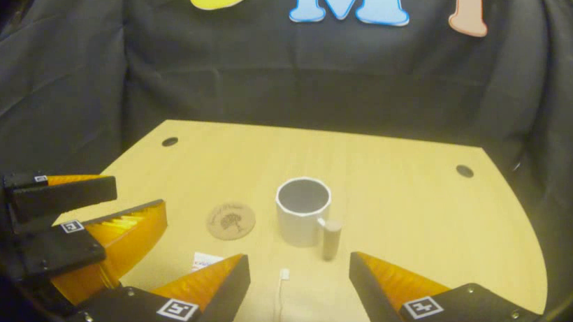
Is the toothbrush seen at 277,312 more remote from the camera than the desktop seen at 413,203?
No
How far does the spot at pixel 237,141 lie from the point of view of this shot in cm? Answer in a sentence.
The z-distance from the camera to the spot at pixel 237,141 is 63.0 cm.
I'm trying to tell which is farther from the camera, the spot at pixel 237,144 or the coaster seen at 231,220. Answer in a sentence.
When the spot at pixel 237,144 and the coaster seen at 231,220 are compared by camera distance, the farther is the spot at pixel 237,144.
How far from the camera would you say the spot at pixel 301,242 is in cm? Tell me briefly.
The depth of the spot at pixel 301,242 is 31.5 cm.
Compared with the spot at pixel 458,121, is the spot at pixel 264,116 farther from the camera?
Yes
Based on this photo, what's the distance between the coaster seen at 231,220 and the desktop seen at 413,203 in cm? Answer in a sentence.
From the coaster seen at 231,220 to the desktop seen at 413,203 it is 34.3 cm.
